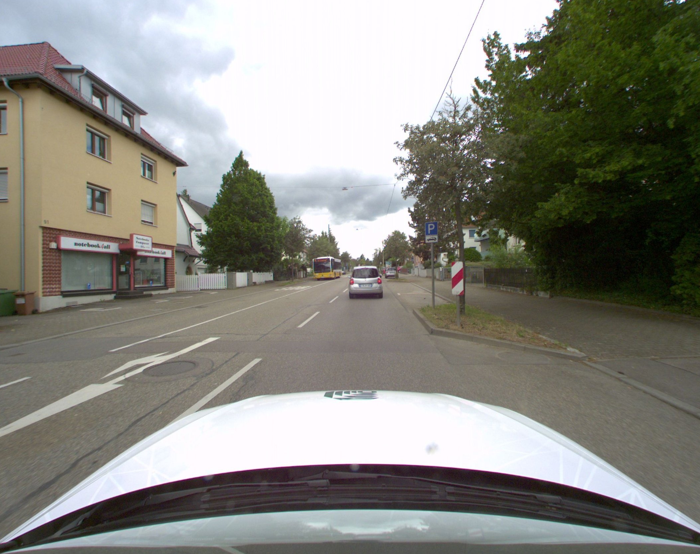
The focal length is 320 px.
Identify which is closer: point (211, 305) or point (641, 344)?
point (641, 344)

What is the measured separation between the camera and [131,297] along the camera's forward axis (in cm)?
1682

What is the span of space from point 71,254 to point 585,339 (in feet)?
63.6

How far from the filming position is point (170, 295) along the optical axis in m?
19.1

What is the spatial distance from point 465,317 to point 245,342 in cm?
527

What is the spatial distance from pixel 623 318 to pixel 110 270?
21273 mm

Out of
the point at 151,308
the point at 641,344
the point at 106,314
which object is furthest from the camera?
the point at 151,308

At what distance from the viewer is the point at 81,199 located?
1480 cm

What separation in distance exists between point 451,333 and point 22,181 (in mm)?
17526

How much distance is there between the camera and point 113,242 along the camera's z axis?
1656 centimetres

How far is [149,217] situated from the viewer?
19.8m

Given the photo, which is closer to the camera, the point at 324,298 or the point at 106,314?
the point at 106,314

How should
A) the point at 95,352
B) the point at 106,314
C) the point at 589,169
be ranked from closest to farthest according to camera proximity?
the point at 95,352
the point at 589,169
the point at 106,314

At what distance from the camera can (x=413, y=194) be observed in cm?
957

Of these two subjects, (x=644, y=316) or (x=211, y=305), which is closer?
(x=644, y=316)

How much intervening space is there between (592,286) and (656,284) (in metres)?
3.02

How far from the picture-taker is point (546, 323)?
755 centimetres

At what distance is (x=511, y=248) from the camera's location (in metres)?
24.3

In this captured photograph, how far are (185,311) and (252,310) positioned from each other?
312 centimetres

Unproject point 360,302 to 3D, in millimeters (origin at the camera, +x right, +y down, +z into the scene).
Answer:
(422, 1039, 13583)

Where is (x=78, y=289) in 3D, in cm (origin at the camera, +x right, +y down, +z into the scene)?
(-1280, 60, 1504)

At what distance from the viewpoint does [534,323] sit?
7686 millimetres

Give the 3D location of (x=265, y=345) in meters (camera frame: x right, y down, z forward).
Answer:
(-1.66, 1.31, 6.32)
